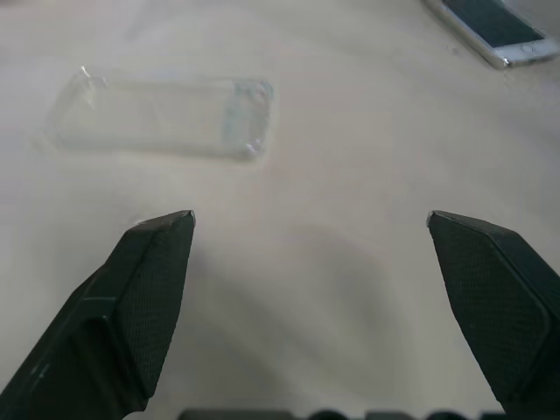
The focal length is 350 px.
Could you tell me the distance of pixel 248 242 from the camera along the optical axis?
0.141 meters

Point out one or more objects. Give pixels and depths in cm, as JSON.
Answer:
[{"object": "case", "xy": [161, 115], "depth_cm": 18.7}]

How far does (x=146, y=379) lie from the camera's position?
6.7 centimetres

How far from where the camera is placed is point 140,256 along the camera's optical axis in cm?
6.8

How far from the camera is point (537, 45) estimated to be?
240 millimetres

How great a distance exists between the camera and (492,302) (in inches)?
2.77

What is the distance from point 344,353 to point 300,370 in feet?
0.053

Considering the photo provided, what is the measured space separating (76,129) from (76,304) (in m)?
0.149

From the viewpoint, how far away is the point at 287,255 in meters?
0.139

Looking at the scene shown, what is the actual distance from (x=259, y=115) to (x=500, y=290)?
15.1cm

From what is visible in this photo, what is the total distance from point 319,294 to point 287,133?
9.1 cm

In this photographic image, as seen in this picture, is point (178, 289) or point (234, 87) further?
point (234, 87)

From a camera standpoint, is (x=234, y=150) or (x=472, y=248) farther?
(x=234, y=150)

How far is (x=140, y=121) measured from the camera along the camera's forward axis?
0.184 m

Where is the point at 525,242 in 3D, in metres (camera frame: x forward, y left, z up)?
(0.070, -0.051, -0.007)

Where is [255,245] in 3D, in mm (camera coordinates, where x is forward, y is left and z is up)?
(141, 10, -14)

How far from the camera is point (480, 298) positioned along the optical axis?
2.94 inches

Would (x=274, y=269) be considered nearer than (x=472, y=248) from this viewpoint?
No
